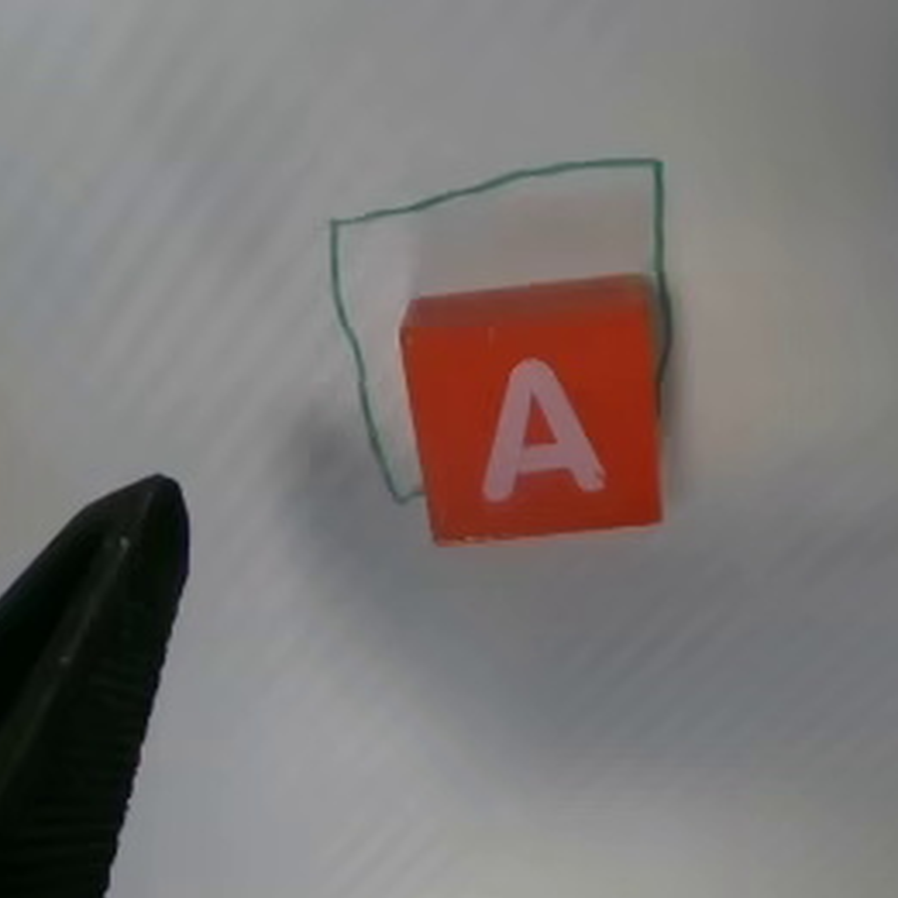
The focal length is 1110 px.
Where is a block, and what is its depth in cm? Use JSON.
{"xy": [531, 411], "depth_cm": 13.4}
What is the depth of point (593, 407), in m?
0.133
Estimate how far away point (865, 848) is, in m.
0.184
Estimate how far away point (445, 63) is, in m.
0.131
